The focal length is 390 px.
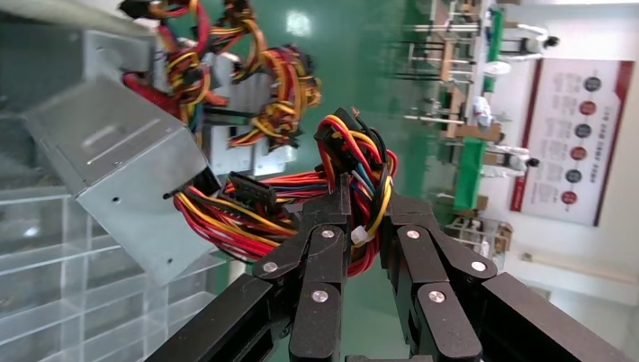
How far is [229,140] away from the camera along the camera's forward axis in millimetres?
497

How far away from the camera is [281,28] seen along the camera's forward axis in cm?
182.0

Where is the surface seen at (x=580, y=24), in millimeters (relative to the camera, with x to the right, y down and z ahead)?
(2856, -1712, 4144)

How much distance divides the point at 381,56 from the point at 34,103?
2.56m

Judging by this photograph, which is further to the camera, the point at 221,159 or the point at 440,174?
the point at 440,174

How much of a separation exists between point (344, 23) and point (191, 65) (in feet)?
6.80

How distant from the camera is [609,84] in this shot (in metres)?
4.11

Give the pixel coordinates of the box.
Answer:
(110,176)

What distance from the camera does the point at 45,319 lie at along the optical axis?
1.615ft

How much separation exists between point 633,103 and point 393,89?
2.97 m

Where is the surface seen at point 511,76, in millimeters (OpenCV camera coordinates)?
(2290, -1239, 4560)

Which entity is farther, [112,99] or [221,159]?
[221,159]

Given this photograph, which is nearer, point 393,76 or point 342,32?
point 342,32

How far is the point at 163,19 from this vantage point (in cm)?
43.8

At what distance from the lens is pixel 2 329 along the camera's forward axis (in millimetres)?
457

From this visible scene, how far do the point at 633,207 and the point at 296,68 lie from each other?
5.07 m

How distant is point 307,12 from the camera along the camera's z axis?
6.462 ft

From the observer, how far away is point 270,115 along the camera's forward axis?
0.50m
